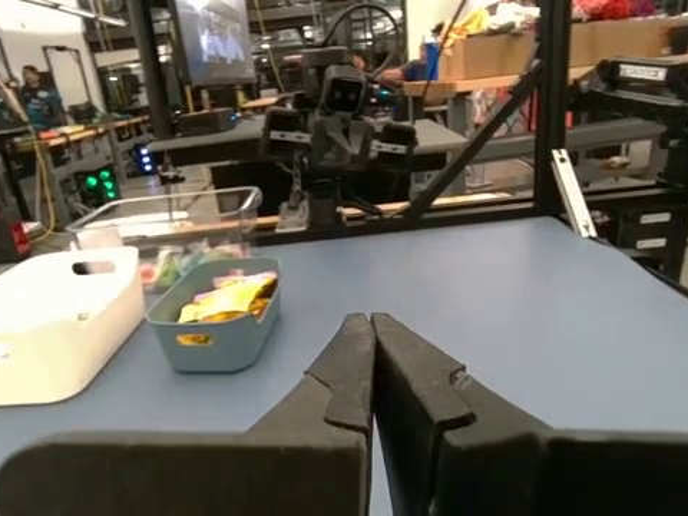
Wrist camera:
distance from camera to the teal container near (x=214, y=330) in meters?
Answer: 0.401 meters
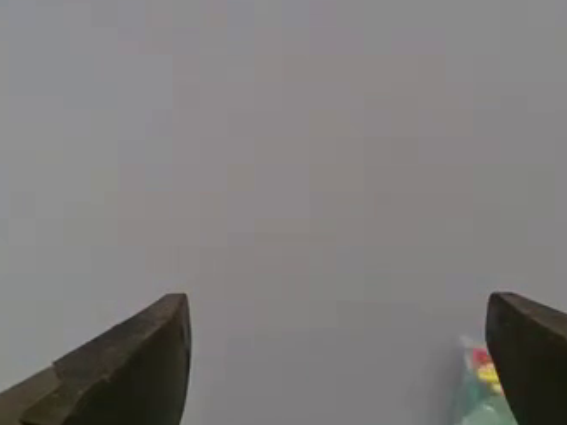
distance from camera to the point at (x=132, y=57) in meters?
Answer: 0.206 meters
